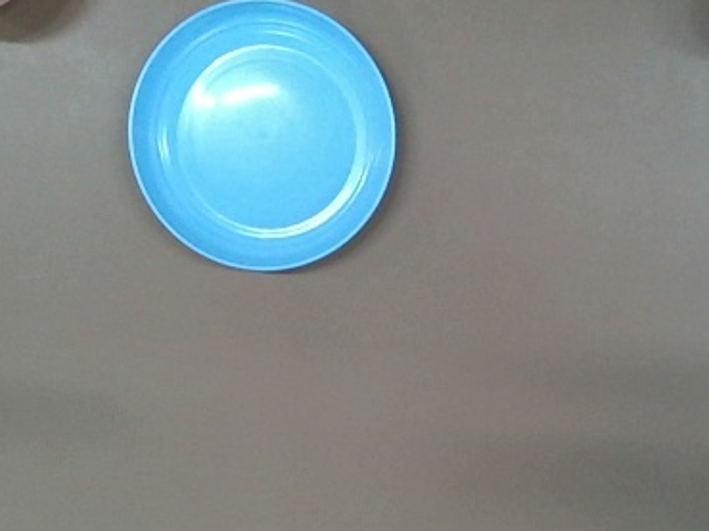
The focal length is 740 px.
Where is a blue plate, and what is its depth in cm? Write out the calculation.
Pixel: (263, 138)
Edge pixels: (129, 135), (393, 135)
Span in pixels = 393 - 129 = 264 px
Real span: about 19.7 cm
Depth = focal length * real span / span in pixels = 740 * 19.7 / 264 = 55.2 cm
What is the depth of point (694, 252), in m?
0.581
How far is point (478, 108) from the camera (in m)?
0.565
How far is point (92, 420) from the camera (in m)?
0.611
